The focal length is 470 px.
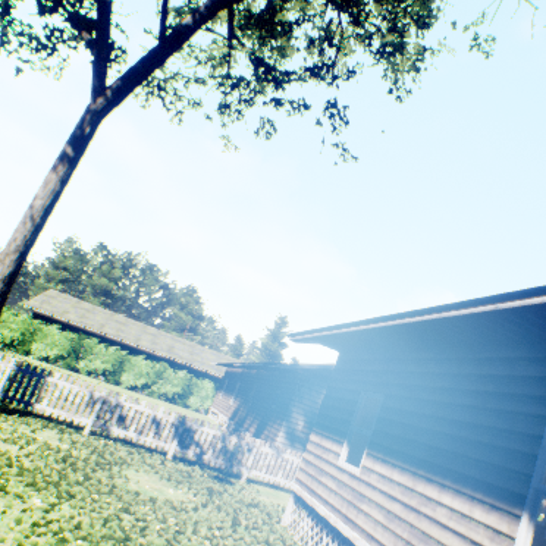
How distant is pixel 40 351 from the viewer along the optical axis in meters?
37.4

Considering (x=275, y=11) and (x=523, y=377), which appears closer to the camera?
(x=523, y=377)

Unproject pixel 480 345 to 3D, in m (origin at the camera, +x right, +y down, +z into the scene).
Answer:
(3.08, 1.09, 6.52)

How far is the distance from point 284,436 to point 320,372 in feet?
10.4

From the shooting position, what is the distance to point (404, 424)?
24.5 feet

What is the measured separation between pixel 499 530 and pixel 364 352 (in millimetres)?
5736

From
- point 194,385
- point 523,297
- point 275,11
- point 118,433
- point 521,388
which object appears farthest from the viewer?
point 194,385

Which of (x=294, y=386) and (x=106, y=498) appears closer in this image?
(x=106, y=498)

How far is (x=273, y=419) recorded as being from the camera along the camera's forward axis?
68.2ft

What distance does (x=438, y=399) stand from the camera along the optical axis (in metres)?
6.90

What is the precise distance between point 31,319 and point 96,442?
2886 cm

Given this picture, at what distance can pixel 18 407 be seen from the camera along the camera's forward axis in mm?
14838

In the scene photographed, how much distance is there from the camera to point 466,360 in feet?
22.0

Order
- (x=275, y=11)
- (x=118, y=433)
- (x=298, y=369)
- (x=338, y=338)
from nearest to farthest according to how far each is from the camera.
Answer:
(x=338, y=338)
(x=118, y=433)
(x=275, y=11)
(x=298, y=369)

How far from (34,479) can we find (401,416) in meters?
6.43

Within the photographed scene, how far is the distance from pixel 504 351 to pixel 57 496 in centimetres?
732

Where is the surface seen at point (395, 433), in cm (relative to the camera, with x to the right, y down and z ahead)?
(213, 281, 761)

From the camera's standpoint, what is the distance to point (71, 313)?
42.1 metres

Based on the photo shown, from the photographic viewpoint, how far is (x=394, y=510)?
6.67m

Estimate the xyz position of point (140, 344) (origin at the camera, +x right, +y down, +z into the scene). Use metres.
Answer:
(-11.09, 6.51, 41.60)

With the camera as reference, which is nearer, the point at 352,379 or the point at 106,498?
the point at 106,498

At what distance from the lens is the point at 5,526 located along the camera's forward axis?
6.11m

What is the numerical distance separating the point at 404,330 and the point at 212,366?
3798cm
